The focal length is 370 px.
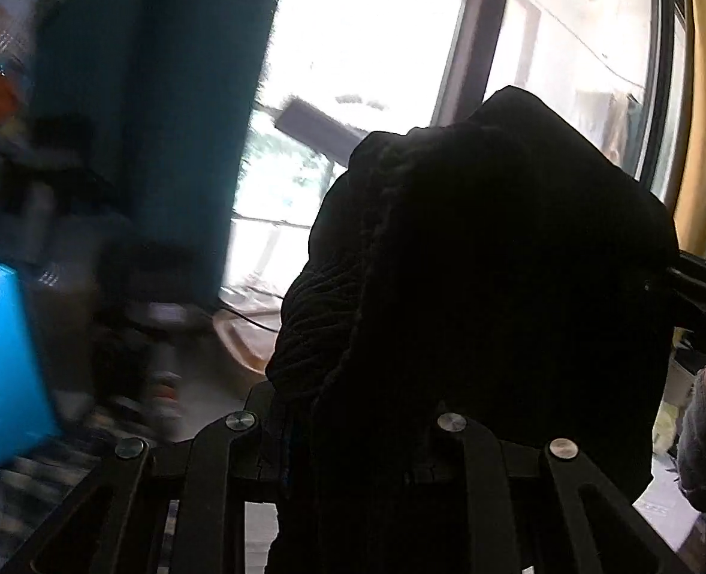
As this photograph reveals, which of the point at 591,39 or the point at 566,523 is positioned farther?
the point at 591,39

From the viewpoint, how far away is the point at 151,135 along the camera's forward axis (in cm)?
33.4

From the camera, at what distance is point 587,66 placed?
4.898 ft

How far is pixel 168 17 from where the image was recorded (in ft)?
0.891

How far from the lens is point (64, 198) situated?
298 mm

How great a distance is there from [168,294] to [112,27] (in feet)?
1.134

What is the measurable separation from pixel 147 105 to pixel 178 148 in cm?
6.4

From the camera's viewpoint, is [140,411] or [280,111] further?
[280,111]

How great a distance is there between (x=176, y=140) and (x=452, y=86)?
0.476m

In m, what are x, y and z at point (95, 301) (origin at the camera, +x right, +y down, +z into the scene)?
(-0.256, 0.020, 0.300)

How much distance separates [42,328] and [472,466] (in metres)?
0.343

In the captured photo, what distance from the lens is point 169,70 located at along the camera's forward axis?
301 mm

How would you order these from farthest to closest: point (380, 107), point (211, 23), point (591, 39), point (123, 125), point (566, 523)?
point (591, 39) → point (380, 107) → point (123, 125) → point (211, 23) → point (566, 523)

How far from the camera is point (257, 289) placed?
0.527 m

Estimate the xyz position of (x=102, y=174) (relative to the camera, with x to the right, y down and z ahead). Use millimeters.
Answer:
(-312, -134, 363)

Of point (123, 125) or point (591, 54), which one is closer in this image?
point (123, 125)

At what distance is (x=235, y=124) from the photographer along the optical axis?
356 millimetres

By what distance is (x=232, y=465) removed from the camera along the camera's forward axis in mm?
69

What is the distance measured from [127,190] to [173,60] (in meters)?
0.161

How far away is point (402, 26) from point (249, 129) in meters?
0.478

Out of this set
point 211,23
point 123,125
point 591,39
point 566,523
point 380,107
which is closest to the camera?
point 566,523

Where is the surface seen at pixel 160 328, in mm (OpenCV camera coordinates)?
(-195, 45, 335)

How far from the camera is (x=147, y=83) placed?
1.022 feet
